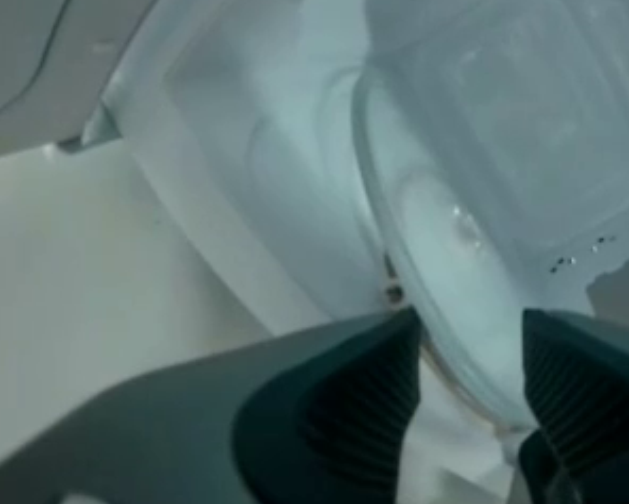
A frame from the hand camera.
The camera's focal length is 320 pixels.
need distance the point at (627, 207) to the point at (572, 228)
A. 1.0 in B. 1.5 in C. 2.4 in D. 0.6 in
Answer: C.
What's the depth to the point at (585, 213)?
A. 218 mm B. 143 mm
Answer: A.
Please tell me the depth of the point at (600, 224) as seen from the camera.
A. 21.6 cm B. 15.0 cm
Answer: A.
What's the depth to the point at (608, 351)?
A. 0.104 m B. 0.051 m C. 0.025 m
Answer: B.
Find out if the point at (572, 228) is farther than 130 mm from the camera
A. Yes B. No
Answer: A.
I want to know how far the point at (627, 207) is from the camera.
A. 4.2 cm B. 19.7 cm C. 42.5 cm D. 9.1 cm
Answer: B.
